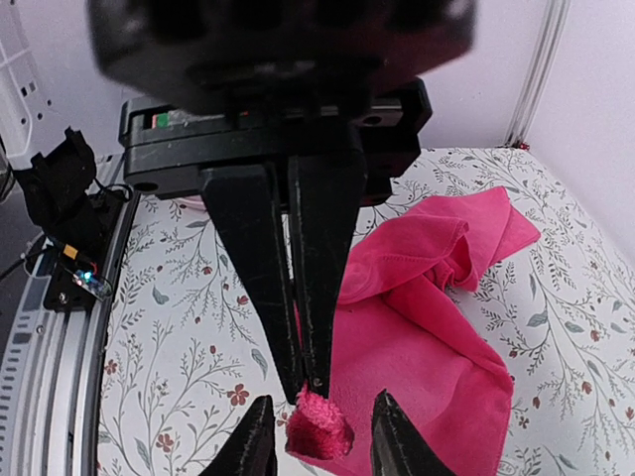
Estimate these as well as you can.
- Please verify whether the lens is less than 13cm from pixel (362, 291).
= no
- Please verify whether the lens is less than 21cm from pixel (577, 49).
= no
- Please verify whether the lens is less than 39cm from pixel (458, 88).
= no
